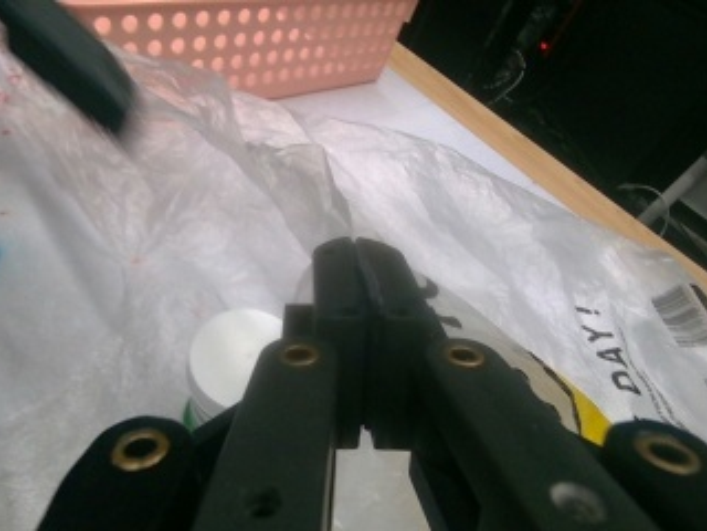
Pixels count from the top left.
Who's farther from the camera here, the bag near column 511, row 255 or the point at column 206, row 339?
I'd go with the bag near column 511, row 255.
For this image, determine the depth of the point at column 268, row 76. (Unit: centimetres)
Looks like 34.9 centimetres.
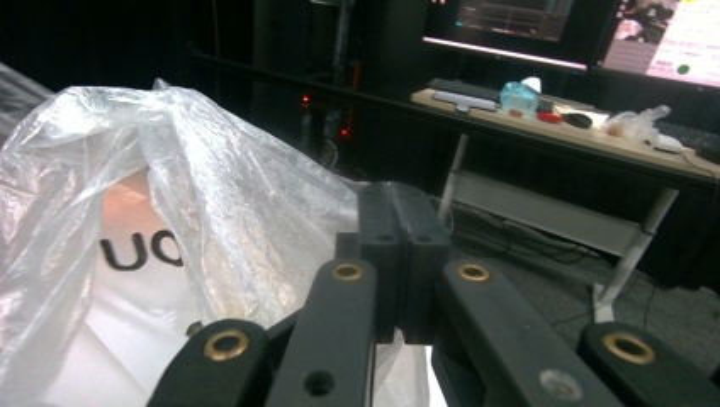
Who's farther from the camera here, the point at column 138, row 44 or the point at column 315, row 87?
I'd go with the point at column 138, row 44.
For this image, determine the depth of the point at column 284, row 46. (Unit: centimetres)
Looks like 151.5 centimetres.
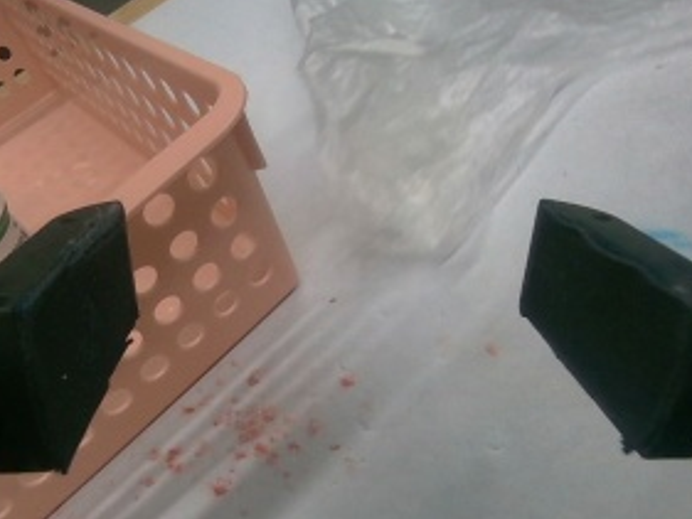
Who's farther from the camera here, the basket near column 200, row 220 or the point at column 55, row 146?
I'd go with the point at column 55, row 146.
For this image, determine the depth of the point at column 240, row 11. (Unit: centimetres)
Looks like 35.9 centimetres.
